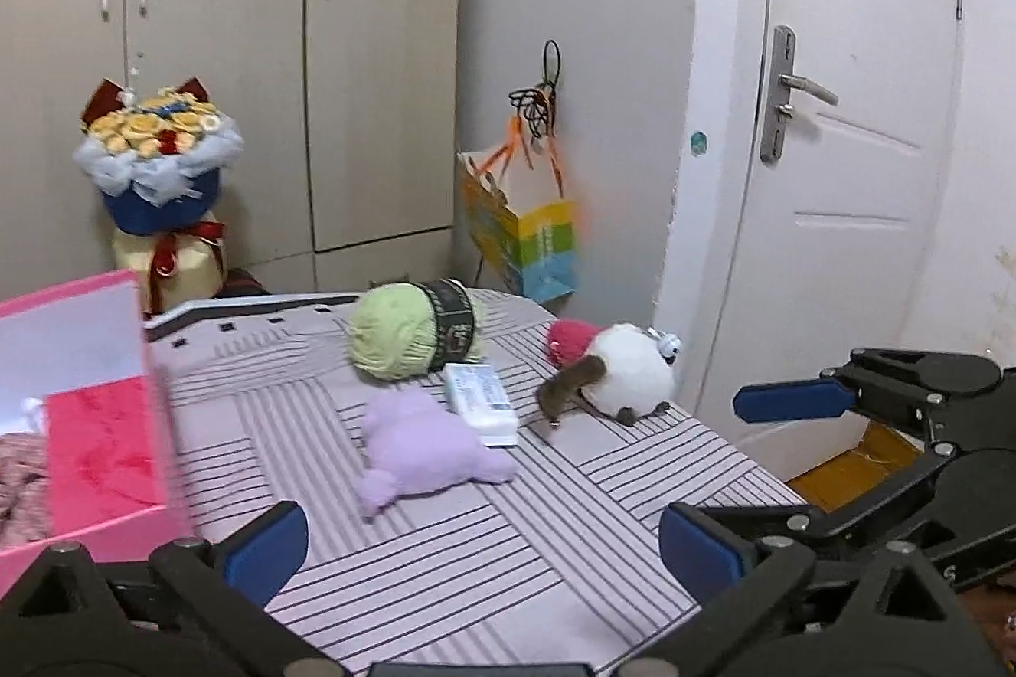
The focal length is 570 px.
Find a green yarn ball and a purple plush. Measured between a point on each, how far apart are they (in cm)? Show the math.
Green yarn ball: pixel (392, 328), depth ≈ 43.5 cm
Purple plush: pixel (417, 446), depth ≈ 35.5 cm
Difference across the image ≈ 8.4 cm
Depth difference = 43.5 − 35.5 = 8.0 cm
Total distance = √(difference across the image² + depth difference²) = √(8.4² + 8.0²) = 11.6 cm
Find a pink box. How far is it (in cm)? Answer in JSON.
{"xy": [94, 353], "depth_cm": 39.2}
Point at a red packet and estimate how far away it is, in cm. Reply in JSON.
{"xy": [98, 446], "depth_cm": 31.6}
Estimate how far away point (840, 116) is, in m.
0.796
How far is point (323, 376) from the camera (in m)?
0.481
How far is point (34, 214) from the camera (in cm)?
79.2
